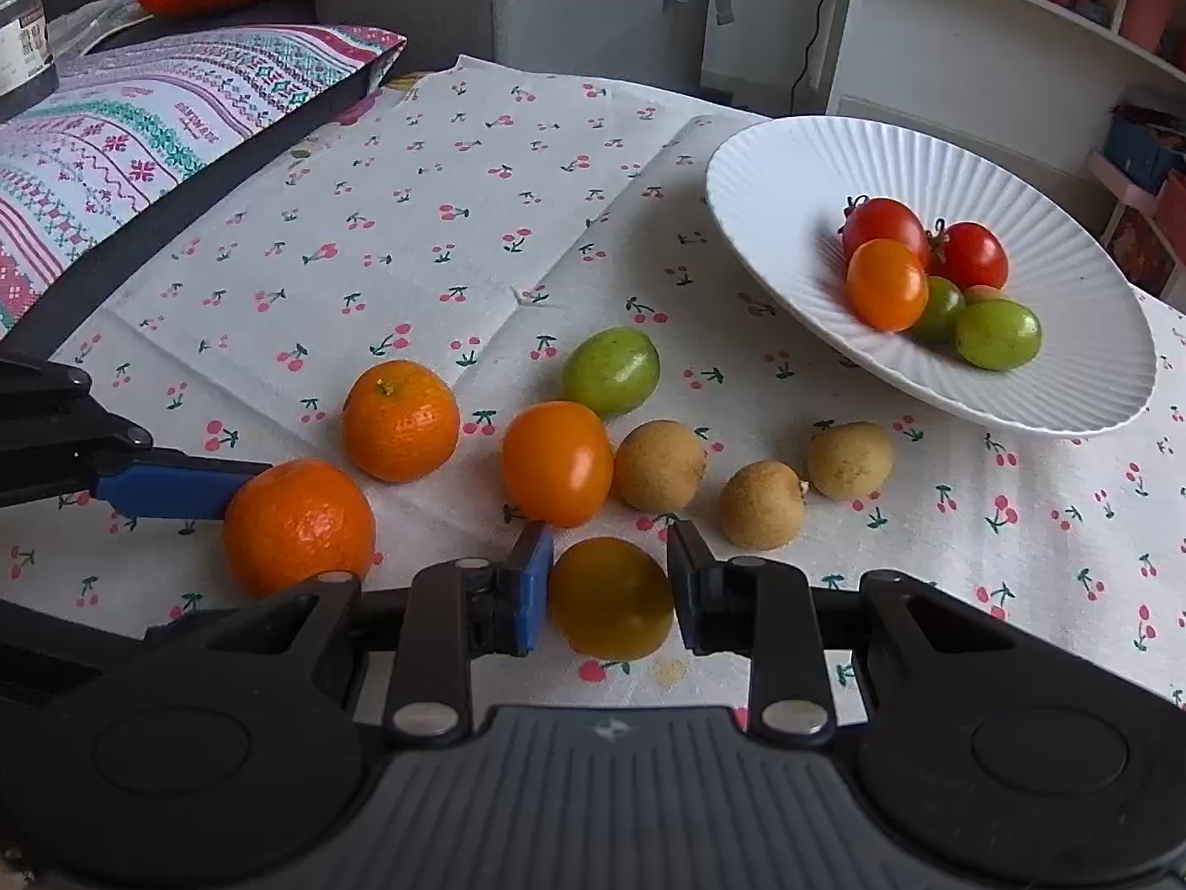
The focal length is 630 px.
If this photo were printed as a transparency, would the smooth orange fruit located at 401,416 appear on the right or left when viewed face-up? left
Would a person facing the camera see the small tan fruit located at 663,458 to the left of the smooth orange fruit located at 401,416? yes
